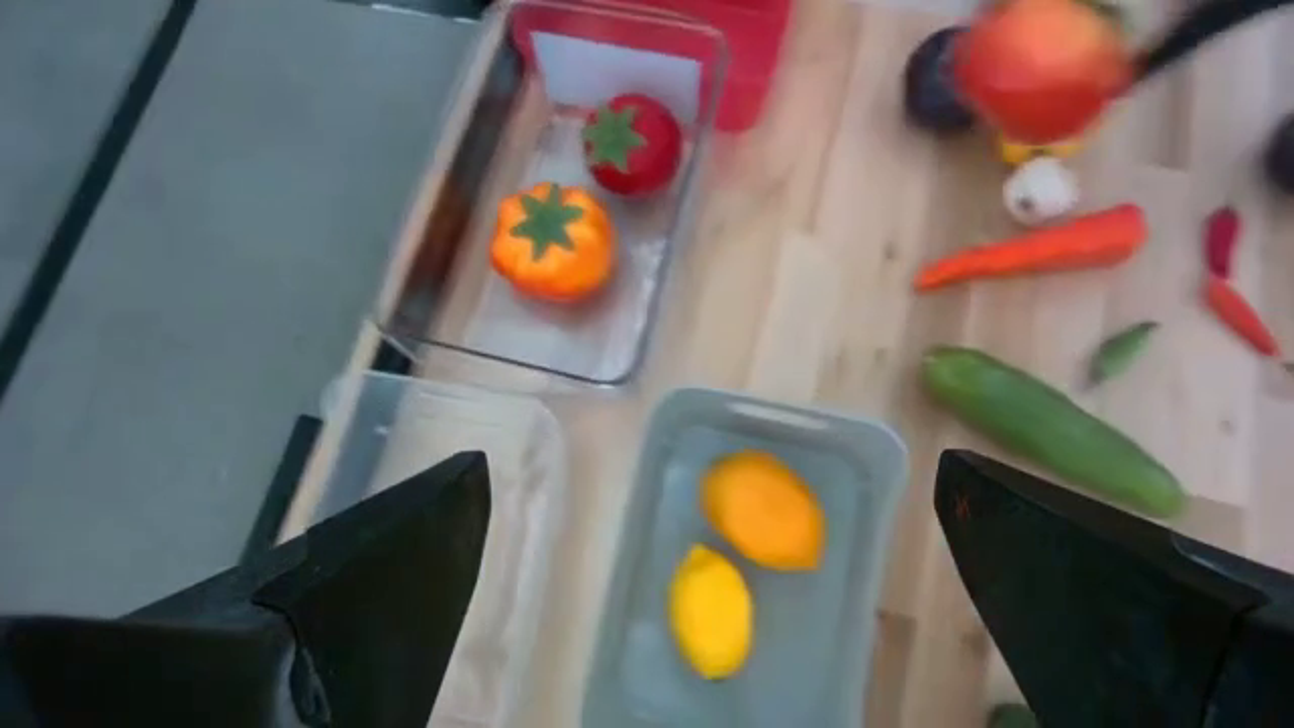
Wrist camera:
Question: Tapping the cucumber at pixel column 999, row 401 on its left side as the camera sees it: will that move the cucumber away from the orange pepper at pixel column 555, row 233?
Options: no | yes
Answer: yes

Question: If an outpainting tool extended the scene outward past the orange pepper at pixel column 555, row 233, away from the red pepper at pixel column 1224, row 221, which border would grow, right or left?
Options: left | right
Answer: left

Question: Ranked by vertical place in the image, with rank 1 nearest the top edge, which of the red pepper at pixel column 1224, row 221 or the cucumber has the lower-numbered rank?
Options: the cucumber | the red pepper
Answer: the red pepper

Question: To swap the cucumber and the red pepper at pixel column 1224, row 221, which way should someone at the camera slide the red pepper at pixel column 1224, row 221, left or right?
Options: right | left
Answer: left

